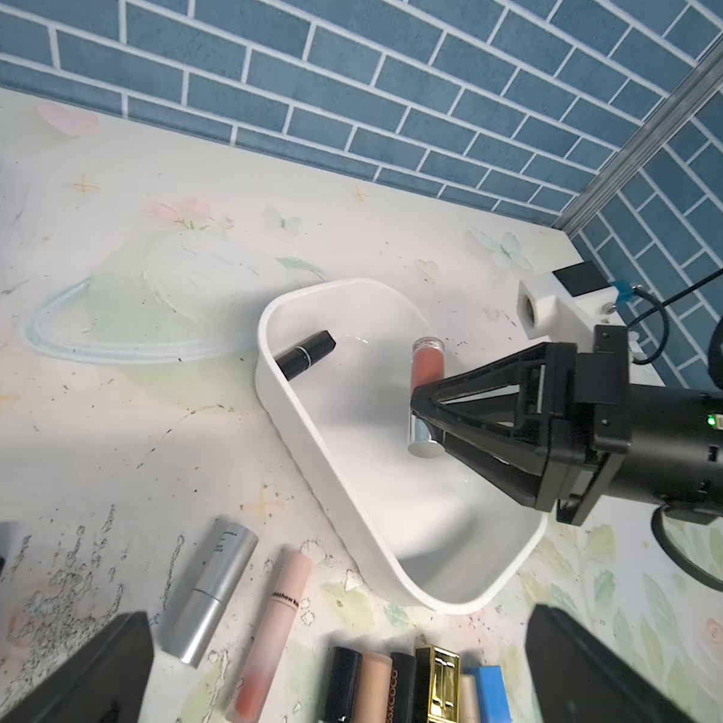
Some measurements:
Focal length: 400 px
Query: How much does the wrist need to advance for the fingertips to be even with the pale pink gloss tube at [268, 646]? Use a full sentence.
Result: For the fingertips to be even with the pale pink gloss tube at [268, 646], the arm must advance 92 millimeters.
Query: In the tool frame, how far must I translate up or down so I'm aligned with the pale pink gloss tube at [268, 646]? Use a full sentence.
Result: The up/down move of the end effector in its own frame that lines it up with the pale pink gloss tube at [268, 646] is 156 millimeters down.
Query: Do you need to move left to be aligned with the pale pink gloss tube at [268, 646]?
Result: yes
